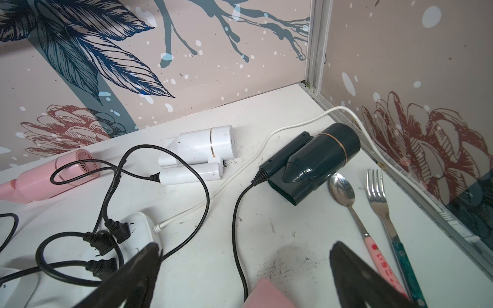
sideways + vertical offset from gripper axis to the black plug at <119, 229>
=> The in-plane displacement from the gripper axis to the black plug at <119, 229> amounts to 19.3 centimeters to the left and 12.7 centimeters down.
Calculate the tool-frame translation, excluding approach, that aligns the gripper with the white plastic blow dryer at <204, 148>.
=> The alignment correction needed for the white plastic blow dryer at <204, 148> in the tool frame is 8.2 centimeters to the left and 5.7 centimeters down.
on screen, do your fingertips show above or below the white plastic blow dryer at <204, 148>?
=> The fingertips appear below the white plastic blow dryer at <204, 148> in the photo.
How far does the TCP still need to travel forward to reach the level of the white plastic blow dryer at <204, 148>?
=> 24.3 centimeters along the approach axis.
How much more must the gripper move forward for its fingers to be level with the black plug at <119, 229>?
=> Around 12.2 centimeters forward.
